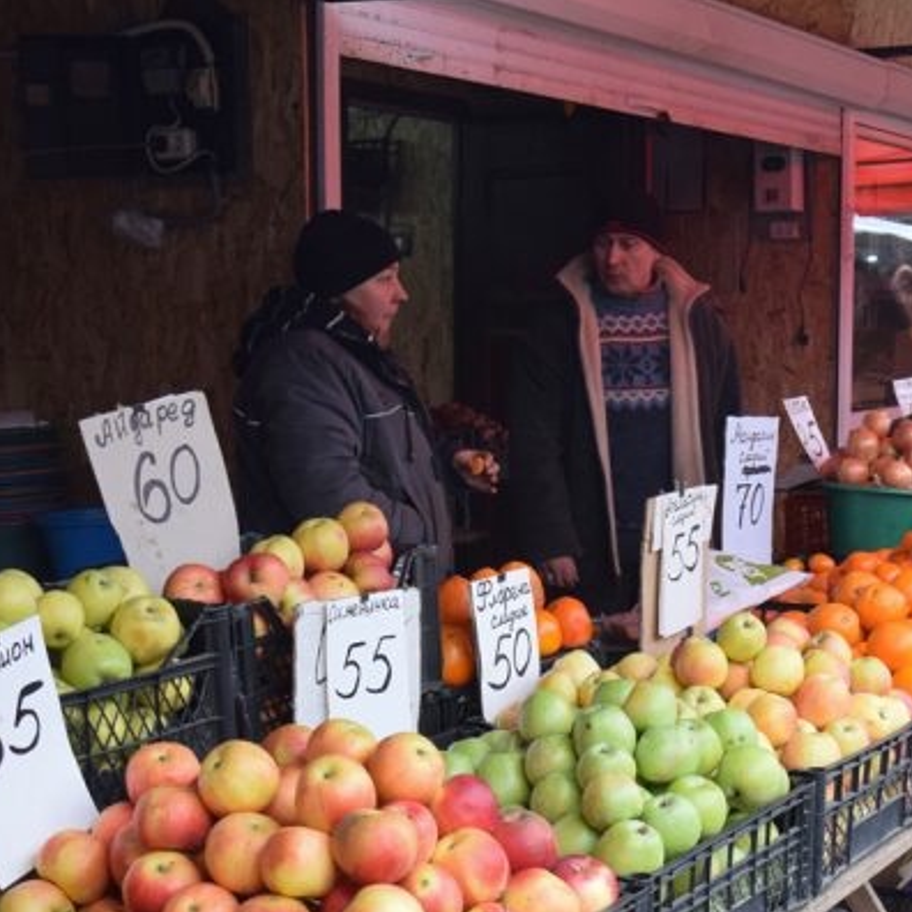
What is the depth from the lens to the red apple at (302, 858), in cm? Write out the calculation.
Edge pixels: (259, 866), (336, 867)
True size parallel to the image plane ≈ 10.7 cm
Size in pixels = √((336 - 259)² + (867 - 866)²) = 77 px
Focal length ≈ 1750 px
Depth = focal length · true size / size in pixels = 1750 · 10.7 / 77 = 243.2 cm
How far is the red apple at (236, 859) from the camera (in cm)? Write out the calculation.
Edge pixels: (259, 813), (233, 893)
True size parallel to the image plane ≈ 11.7 cm
Size in pixels = √((259 - 233)² + (893 - 813)²) = 84 px
Depth = focal length · true size / size in pixels = 1750 · 11.7 / 84 = 243.8 cm
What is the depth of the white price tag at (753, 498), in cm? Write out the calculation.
Edge pixels: (752, 415), (745, 560)
True size parallel to the image plane ≈ 39.5 cm
Size in pixels = √((752 - 745)² + (560 - 415)²) = 145 px
Depth = focal length · true size / size in pixels = 1750 · 39.5 / 145 = 476.7 cm
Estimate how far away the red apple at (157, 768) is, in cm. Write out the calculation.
Edge pixels: (123, 780), (199, 758)
True size parallel to the image plane ≈ 11.8 cm
Size in pixels = √((199 - 123)² + (780 - 758)²) = 79 px
Depth = focal length · true size / size in pixels = 1750 · 11.8 / 79 = 261.4 cm
